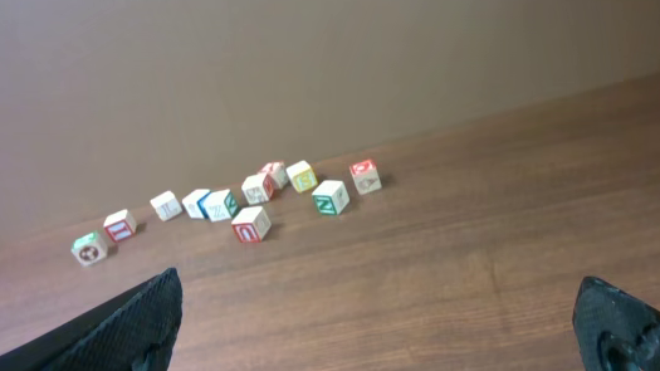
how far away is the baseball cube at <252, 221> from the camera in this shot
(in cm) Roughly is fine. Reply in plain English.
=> 47 cm, roughly.
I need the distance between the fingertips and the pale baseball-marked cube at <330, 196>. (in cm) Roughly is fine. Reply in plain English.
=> Something like 39 cm.
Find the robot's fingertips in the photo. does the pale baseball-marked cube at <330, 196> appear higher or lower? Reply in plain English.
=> The pale baseball-marked cube at <330, 196> is higher in the photo.
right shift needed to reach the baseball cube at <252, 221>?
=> No
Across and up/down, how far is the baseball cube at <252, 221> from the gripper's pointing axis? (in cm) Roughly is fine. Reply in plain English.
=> Move the gripper 15 cm left and 20 cm down.
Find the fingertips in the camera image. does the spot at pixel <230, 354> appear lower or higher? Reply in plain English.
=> In the camera image, the spot at pixel <230, 354> appears lower than the fingertips.
